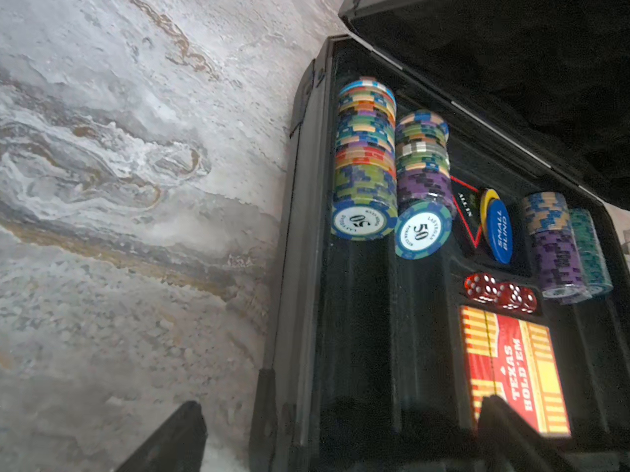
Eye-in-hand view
Q: Is the pointing axis of your fingers within 5 centimetres of the blue chip @ (x=497, y=216)?
A: nope
